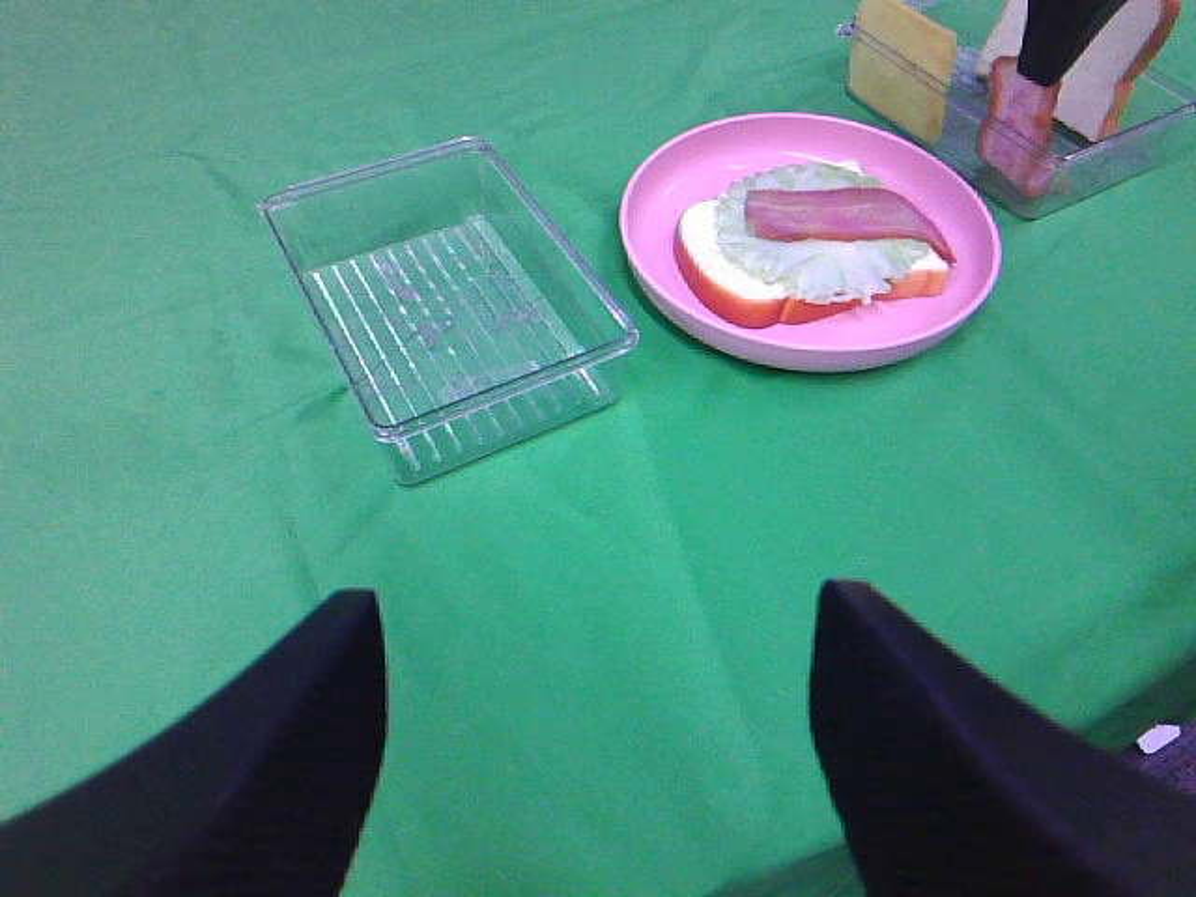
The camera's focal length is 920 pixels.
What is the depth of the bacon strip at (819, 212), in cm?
52.8
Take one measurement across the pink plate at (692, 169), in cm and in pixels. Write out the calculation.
Actual size ≈ 20.8 cm
Edge pixels: (621, 216), (999, 270)
Apparent size = sqrt((999 - 621)^2 + (270 - 216)^2) = 382 px
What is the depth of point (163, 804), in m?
0.071
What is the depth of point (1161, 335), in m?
0.510
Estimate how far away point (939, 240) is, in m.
0.527
